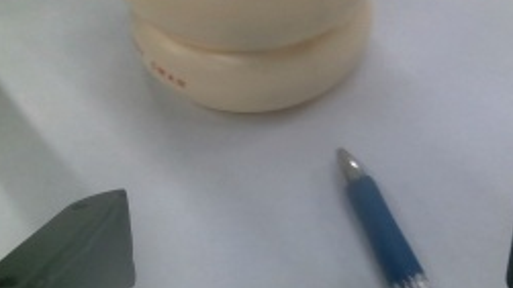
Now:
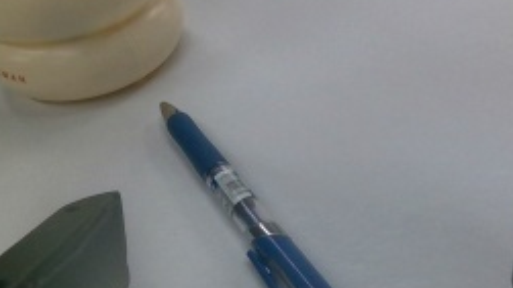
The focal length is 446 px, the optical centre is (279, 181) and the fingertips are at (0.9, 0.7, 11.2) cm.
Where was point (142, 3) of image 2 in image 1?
[341, 20]
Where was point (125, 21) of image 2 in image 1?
[319, 37]
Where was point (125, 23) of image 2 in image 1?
[318, 39]
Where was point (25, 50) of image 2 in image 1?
[192, 51]
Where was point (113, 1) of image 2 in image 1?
[315, 20]
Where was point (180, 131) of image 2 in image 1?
[361, 197]
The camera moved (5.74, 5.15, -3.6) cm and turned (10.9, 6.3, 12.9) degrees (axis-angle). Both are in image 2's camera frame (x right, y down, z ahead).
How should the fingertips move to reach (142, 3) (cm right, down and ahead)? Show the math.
Match in image 1: (341, 20)
Lens distortion: small
With the camera's turn undone = (341, 20) rotated by (-10.9, -6.3, -12.9) degrees = (264, 107)
Disparity in x = 264 - 142 = 122 px
Pixels from centre = 264 - 279 = -15 px
Depth = (focal length * move right - pixels from centre * move ahead) / disparity = (446 * 5.74 - (-15) * (-3.6)) / 122 = (2560.04 - 54) / 122 = 2506.04 / 122 = 20.5 cm
Right of the camera = (x - centre x) * depth / focal length = (142 - 279) * 20.5 / 446 = -6.3 cm
Down from the camera = (y - centre y) * depth / focal length = (3 - 181) * 20.5 / 446 = -8.2 cm
From the fingertips = (right, down, depth) - fingertips = (-6.3, -8.2, 20.5) - (0.9, 0.7, 11.2) = (-7.2, -8.9, 9.3) cm
If I closed now, would that point be between the fingertips? no
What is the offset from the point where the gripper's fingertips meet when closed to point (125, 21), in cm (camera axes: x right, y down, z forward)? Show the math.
Match in image 1: (319, 37)
Lens distortion: small
With the camera's turn undone = (319, 37) rotated by (-10.9, -6.3, -12.9) degrees = (247, 126)
Disparity in x = 247 - 125 = 122 px
Pixels from centre = 247 - 279 = -32 px
Depth = (focal length * move right - pixels from centre * move ahead) / disparity = (446 * 5.74 - (-32) * (-3.6)) / 122 = (2560.04 - 115.2) / 122 = 2444.84 / 122 = 20.0 cm
Right of the camera = (x - centre x) * depth / focal length = (125 - 279) * 20.0 / 446 = -6.9 cm
Down from the camera = (y - centre y) * depth / focal length = (21 - 181) * 20.0 / 446 = -7.2 cm
From the fingertips = (right, down, depth) - fingertips = (-6.9, -7.2, 20.0) - (0.9, 0.7, 11.2) = (-7.8, -7.9, 8.8) cm
If I closed now, would that point be between the fingertips? no
